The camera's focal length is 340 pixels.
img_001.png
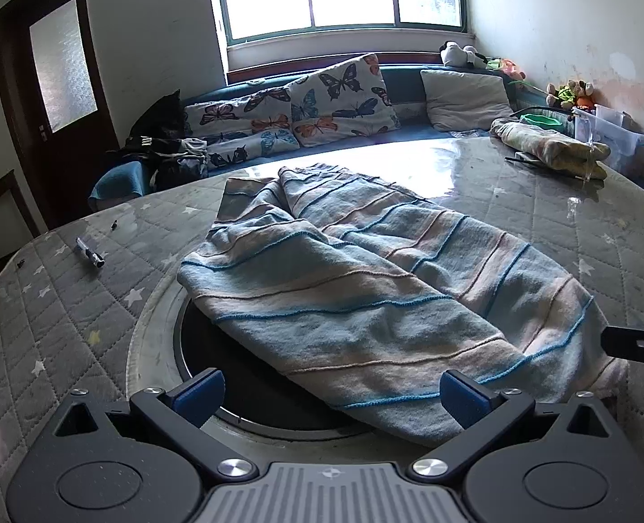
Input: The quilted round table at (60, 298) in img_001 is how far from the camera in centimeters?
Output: Approximately 32.7 centimetres
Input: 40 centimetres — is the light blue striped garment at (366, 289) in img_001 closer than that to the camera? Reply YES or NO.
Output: YES
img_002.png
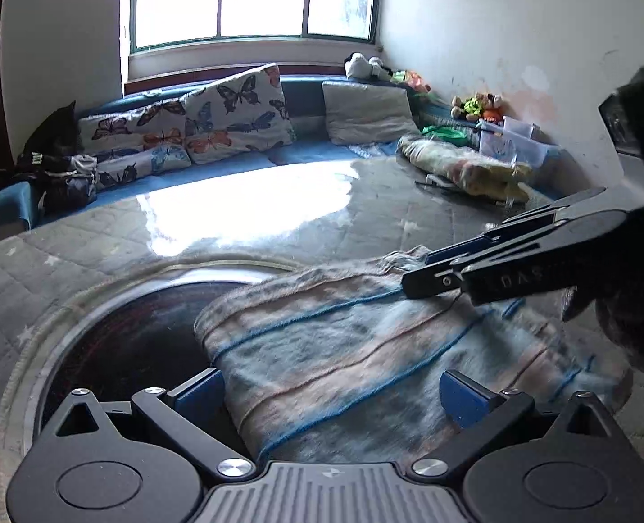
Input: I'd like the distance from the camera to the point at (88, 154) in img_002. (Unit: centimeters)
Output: Approximately 133.7 centimetres
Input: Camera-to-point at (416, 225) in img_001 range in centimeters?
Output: Approximately 29.0 centimetres
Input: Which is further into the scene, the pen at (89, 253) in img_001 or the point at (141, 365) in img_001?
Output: The pen at (89, 253) in img_001
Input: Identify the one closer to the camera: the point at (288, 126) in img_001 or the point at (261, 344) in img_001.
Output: The point at (261, 344) in img_001
